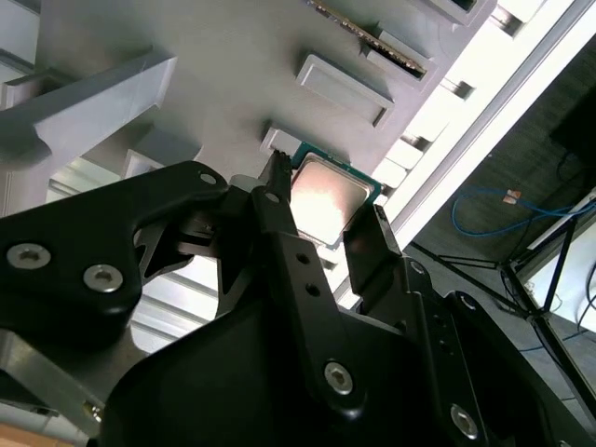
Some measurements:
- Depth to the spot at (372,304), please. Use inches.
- Roughly 4.8 in.
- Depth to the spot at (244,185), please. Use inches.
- Roughly 4.8 in.
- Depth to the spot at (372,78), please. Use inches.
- Roughly 8.5 in.
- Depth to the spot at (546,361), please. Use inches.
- Roughly 65.2 in.
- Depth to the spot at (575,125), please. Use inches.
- Roughly 41.0 in.
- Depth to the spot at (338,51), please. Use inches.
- Roughly 8.3 in.
